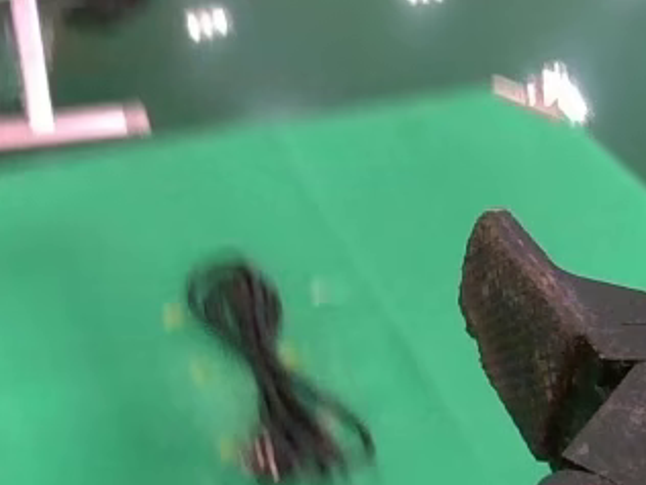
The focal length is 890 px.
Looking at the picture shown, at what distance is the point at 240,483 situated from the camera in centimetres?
49.8

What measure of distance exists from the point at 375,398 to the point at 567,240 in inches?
8.60

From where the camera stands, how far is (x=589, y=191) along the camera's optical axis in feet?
2.43

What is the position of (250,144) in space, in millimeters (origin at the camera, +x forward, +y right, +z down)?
(729, -60, -80)

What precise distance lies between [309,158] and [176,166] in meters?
0.11

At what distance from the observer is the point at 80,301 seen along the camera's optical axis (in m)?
0.57

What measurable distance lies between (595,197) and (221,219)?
286mm

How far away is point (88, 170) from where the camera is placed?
0.68 meters

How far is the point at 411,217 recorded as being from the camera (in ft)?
2.26

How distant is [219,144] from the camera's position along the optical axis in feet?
2.37

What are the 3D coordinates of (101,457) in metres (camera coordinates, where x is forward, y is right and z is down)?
(0.492, -0.124, 0.120)

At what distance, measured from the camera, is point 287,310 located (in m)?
0.60

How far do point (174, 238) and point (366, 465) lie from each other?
0.21 meters

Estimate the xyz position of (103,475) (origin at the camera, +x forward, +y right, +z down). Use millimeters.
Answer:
(484, -120, 128)

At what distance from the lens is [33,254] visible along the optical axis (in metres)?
0.60

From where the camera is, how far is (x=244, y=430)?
0.52 metres
